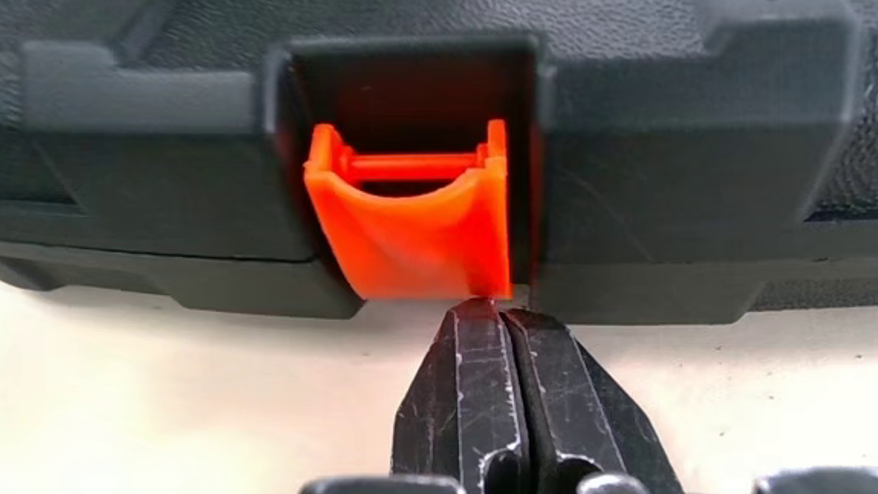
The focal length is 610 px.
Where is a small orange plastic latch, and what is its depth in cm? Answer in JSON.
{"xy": [416, 224], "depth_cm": 7.3}
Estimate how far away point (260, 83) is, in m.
0.075
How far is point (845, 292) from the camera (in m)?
0.103
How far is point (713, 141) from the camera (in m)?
0.069
